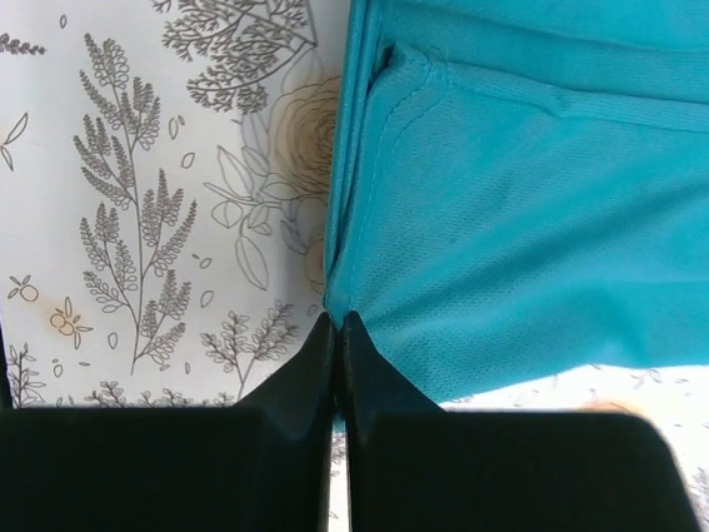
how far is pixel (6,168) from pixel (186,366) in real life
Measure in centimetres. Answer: 8.6 cm
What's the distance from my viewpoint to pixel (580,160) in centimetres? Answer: 15.6 cm
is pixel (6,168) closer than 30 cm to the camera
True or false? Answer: true
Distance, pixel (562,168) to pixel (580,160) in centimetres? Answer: 0.6 cm
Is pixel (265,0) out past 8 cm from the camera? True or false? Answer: true
